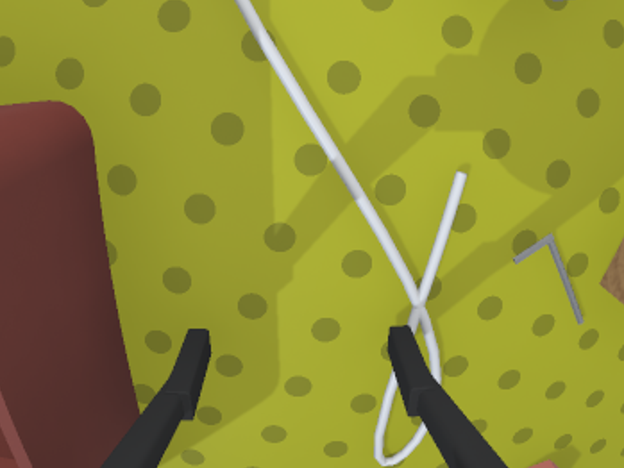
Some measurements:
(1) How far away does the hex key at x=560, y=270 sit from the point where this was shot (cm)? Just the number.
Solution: 18
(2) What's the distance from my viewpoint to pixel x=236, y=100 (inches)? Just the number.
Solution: 6
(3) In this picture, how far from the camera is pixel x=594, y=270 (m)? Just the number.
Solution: 0.18
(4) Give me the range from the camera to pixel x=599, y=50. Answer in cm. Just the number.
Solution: 15
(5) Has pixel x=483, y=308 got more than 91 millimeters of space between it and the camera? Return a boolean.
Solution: True
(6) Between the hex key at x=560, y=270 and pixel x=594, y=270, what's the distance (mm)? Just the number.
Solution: 20
